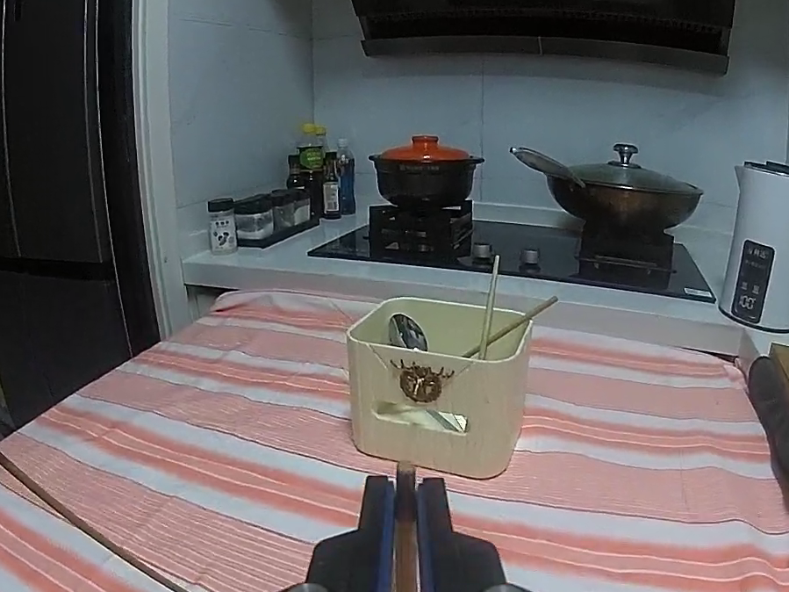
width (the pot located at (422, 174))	20 cm
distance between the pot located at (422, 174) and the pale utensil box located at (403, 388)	67 cm
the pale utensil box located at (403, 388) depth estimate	49 cm
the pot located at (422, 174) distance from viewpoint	104 cm
